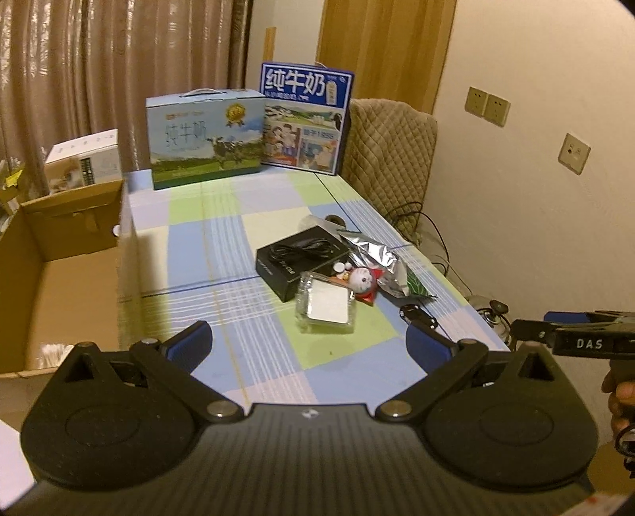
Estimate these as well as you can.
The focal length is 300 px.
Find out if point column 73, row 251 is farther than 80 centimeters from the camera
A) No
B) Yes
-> A
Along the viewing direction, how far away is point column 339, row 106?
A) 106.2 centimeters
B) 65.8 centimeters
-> B
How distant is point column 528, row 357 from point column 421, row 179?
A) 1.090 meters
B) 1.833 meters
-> A
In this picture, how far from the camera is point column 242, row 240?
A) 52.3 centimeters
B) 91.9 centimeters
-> A
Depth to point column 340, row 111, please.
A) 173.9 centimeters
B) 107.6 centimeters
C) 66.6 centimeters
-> C
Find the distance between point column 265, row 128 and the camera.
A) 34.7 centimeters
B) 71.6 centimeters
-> B
